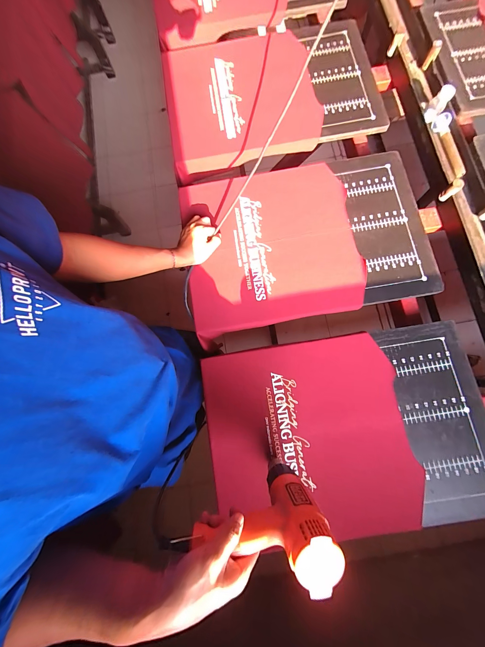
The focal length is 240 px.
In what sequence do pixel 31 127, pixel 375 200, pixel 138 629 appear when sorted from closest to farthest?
pixel 138 629
pixel 375 200
pixel 31 127

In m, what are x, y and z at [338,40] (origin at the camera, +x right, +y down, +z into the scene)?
(0.301, -0.884, 0.760)

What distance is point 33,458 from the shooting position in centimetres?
20.8

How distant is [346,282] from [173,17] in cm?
110.2

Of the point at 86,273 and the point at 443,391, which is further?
the point at 443,391

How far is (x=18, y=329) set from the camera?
21.2 centimetres

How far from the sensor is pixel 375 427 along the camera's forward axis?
527 mm

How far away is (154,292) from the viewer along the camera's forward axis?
4.935 ft

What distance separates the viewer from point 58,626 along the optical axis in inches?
10.54

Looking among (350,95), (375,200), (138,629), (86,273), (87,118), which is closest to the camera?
(138,629)

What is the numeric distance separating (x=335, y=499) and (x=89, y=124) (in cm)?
289.8

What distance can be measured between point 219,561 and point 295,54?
1254 mm

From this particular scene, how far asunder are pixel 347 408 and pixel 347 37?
1.10 metres

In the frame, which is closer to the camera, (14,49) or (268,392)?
(268,392)

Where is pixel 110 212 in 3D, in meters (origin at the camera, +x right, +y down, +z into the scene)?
(-0.766, -0.646, 1.415)

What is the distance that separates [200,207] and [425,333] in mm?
640

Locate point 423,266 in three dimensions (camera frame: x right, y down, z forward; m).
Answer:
(0.444, -0.140, 0.597)

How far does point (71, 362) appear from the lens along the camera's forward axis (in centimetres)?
26.0

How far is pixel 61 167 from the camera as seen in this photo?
41.52 inches

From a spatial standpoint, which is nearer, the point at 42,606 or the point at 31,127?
the point at 42,606

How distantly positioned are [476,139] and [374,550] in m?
1.81

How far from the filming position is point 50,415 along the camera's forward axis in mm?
230

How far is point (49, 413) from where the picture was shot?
9.02 inches
